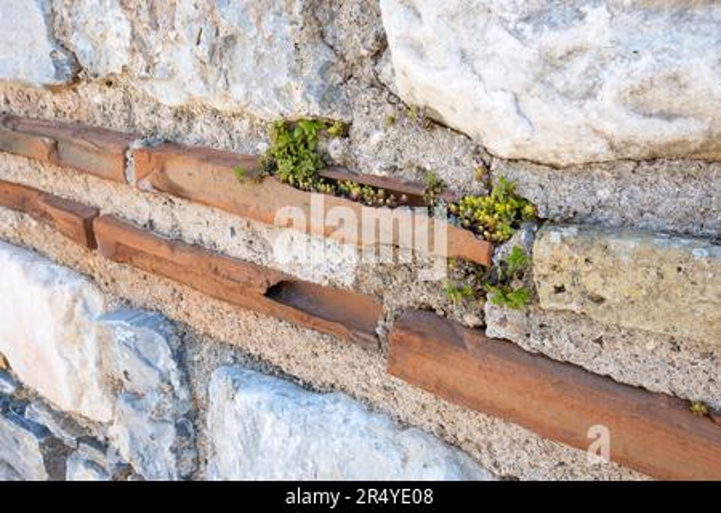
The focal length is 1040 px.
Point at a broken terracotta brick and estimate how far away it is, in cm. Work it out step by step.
Location: (297, 202)
Edges: (133, 157), (489, 254)
Size in pixels = sqrt((489 - 133)^2 + (254 - 157)^2) = 369 px
Real size ≈ 26.3 cm
Distance = focal length * real size / size in pixels = 1040 * 26.3 / 369 = 74.1 cm
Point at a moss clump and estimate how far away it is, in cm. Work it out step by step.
Location: (494, 212)
Edges: (452, 217), (534, 207)
Size in pixels = sqrt((534 - 452)^2 + (217 - 207)^2) = 83 px
Real size ≈ 5.1 cm
Distance = focal length * real size / size in pixels = 1040 * 5.1 / 83 = 63.9 cm
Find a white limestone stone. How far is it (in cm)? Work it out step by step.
Location: (316, 435)
Edges: (210, 416), (489, 476)
Size in pixels = sqrt((489 - 210)^2 + (476 - 416)^2) = 285 px
Real size ≈ 21.2 cm
Distance = focal length * real size / size in pixels = 1040 * 21.2 / 285 = 77.4 cm
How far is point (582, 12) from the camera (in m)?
0.578
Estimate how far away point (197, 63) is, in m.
0.756
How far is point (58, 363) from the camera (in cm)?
99.6
